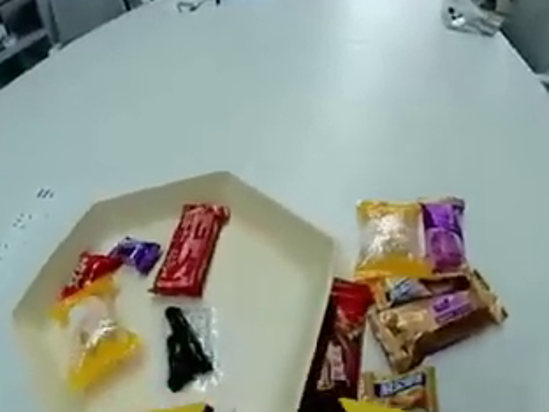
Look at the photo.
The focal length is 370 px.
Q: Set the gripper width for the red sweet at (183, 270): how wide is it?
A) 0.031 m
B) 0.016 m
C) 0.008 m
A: A
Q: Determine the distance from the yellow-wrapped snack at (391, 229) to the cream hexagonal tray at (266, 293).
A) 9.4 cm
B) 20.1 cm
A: A
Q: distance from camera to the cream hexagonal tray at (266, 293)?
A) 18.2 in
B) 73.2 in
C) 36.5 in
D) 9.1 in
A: D
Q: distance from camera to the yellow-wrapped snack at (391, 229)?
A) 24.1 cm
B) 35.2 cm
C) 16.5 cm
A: A
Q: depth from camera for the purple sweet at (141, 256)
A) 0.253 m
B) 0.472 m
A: A
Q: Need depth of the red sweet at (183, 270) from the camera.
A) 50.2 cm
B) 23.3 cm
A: B
